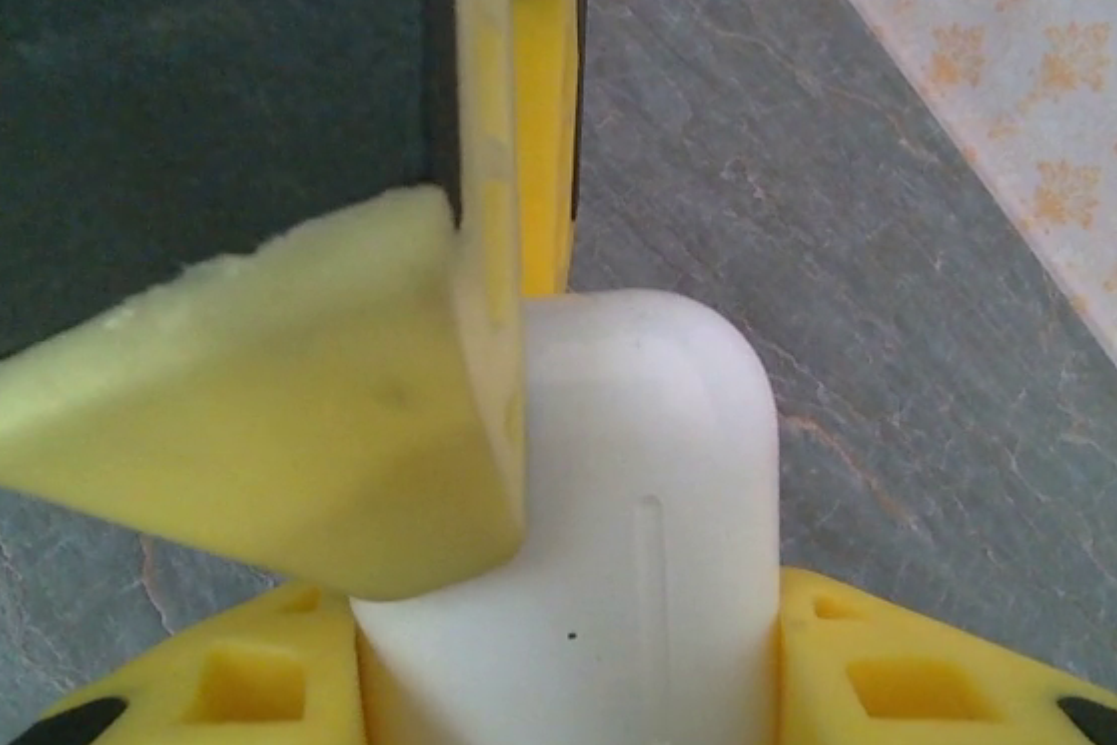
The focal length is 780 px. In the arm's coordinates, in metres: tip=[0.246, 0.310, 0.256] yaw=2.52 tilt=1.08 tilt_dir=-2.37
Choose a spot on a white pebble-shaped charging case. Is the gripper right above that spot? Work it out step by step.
White pebble-shaped charging case: pixel (626, 526)
Where the gripper would land: (588, 612)
Error right in the picture ≈ -0.007 m (measured in the arm's xy plane; from this camera angle, the point appears right of the landing spot)
Error up in the picture ≈ -0.001 m
Picture right, in the arm's axes = (cos(yaw), sin(yaw)) = (cos(2.52), sin(2.52)) = (-0.813, 0.582)
Picture up, in the arm's axes = (-sin(yaw), cos(yaw)) = (-0.582, -0.813)
Move = error right × picture right + error up × picture up = -0.007 × (-0.813, 0.582) + (-0.001) × (-0.582, -0.813) = (0.006, -0.003) m
Goal = tip + move = (0.246, 0.310) + (0.006, -0.003) = (0.252, 0.307) m
Distance to move = √(0.006² + (-0.003)²) = 0.007 m
Lined up (within 0.02 m)? 0.007 < 0.02, so yes
